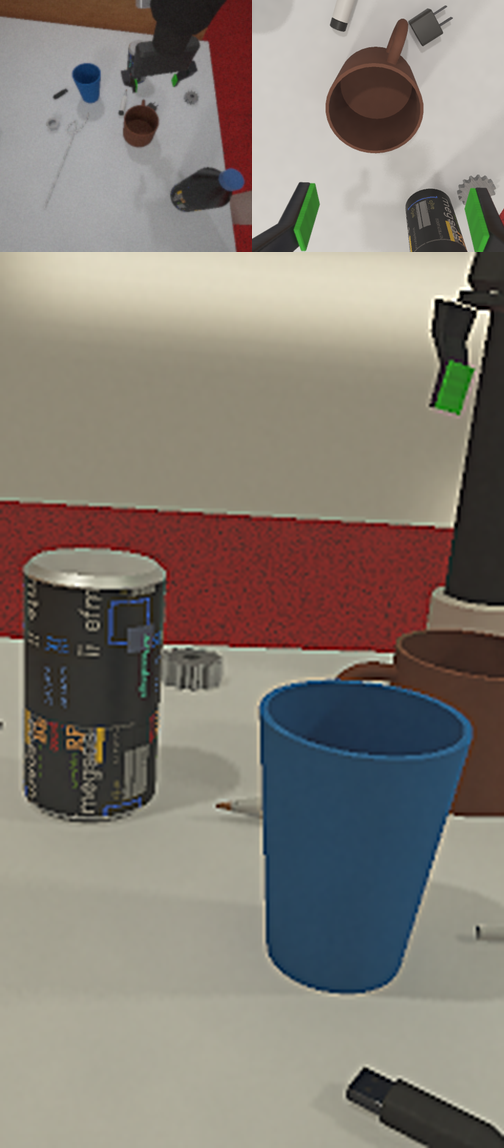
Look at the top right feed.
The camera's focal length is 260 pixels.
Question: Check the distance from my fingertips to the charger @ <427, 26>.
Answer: 188 millimeters

